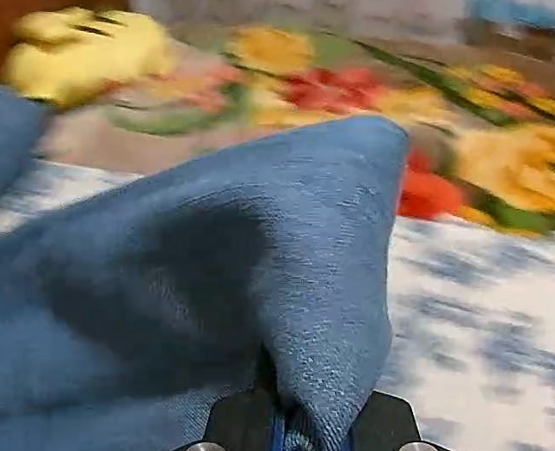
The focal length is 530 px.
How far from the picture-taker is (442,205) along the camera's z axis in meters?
0.828

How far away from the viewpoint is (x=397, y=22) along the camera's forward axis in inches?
72.52

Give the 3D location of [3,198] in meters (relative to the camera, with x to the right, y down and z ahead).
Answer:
(-0.232, -0.023, 0.426)

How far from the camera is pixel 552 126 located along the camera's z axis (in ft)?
3.348

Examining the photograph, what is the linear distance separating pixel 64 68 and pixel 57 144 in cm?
14.7

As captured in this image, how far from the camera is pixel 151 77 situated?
1.179 meters

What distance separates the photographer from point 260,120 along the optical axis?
3.377 feet

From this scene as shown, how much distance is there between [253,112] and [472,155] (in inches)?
16.61

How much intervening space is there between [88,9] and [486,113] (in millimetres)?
980

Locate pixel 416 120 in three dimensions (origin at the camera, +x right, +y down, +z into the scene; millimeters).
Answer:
(266, -202, 1034)

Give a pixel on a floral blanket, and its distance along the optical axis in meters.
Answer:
[538,148], 0.952 meters

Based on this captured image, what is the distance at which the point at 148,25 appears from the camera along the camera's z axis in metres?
1.216

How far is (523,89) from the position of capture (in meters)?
1.147

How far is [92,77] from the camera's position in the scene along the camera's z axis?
101.7cm
